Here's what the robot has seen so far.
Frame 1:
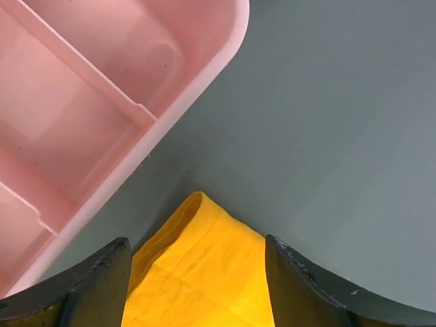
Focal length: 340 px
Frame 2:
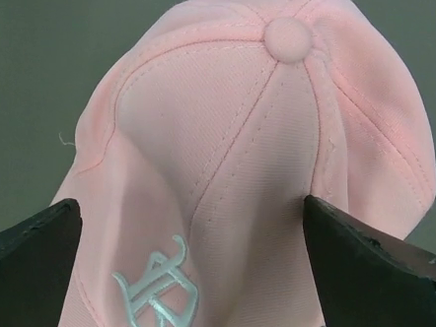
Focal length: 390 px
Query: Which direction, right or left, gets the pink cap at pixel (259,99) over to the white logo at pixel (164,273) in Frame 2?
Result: Left
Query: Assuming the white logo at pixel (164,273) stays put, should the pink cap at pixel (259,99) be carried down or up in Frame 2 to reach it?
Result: Down
